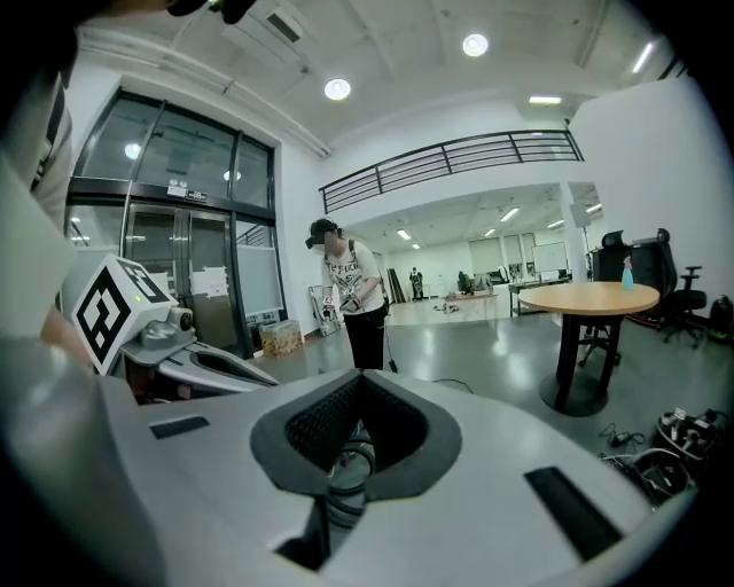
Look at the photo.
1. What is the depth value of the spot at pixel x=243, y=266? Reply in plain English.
The distance from the camera to the spot at pixel x=243, y=266 is 2746 millimeters.
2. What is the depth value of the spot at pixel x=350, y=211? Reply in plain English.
The distance from the camera to the spot at pixel x=350, y=211 is 3939 millimeters.
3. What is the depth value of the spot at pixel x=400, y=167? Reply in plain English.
The distance from the camera to the spot at pixel x=400, y=167 is 3436 millimeters.
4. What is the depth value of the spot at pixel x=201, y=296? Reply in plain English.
The distance from the camera to the spot at pixel x=201, y=296 is 2013 millimeters.
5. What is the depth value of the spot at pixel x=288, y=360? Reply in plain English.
The distance from the camera to the spot at pixel x=288, y=360 is 2460 millimeters.
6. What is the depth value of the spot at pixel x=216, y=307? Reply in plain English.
The distance from the camera to the spot at pixel x=216, y=307 is 2205 millimeters.
